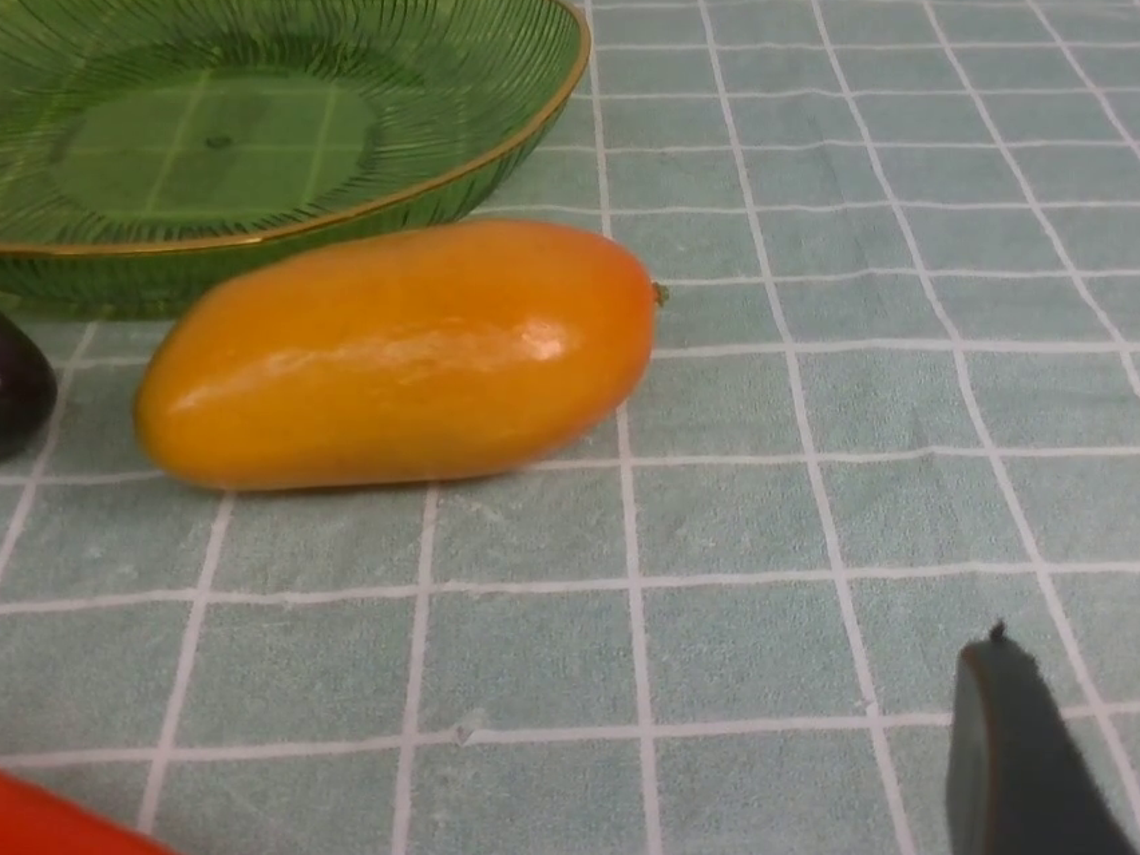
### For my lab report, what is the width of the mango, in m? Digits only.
0.058

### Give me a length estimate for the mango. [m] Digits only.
0.113

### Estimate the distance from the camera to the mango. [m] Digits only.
0.260

